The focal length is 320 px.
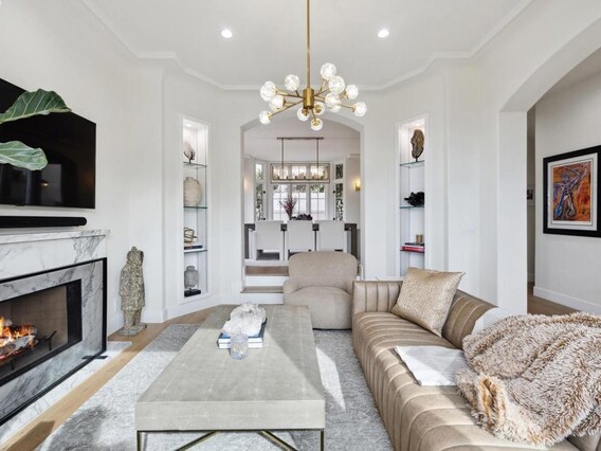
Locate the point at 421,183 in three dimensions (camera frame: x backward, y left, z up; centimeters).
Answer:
(-444, -168, 58)

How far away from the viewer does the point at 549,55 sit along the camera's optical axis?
8.90 ft

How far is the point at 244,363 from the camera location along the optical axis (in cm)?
172

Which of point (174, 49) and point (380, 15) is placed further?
point (174, 49)

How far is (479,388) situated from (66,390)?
266cm

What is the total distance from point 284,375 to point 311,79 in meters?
3.84

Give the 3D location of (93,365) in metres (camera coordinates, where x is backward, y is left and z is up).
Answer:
(-2.68, 1.73, -1.17)

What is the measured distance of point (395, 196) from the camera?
453 centimetres

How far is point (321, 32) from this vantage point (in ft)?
10.7

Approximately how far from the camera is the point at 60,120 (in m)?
2.59

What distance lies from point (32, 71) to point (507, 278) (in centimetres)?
480

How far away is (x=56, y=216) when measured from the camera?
105 inches

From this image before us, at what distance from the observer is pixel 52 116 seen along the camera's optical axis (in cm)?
247

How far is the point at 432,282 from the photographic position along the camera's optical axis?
2459 mm

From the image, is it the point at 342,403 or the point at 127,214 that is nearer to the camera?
the point at 342,403

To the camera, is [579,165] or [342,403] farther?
[579,165]

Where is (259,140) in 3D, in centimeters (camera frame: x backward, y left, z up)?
(-826, 105, 220)

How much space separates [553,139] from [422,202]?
7.56ft

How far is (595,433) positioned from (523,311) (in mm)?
2875

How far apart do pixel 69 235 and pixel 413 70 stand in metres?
4.14

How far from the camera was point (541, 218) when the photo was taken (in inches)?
194

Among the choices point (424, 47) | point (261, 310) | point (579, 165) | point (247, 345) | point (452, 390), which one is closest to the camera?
point (452, 390)

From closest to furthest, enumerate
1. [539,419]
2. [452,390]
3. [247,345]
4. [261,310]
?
[539,419]
[452,390]
[247,345]
[261,310]
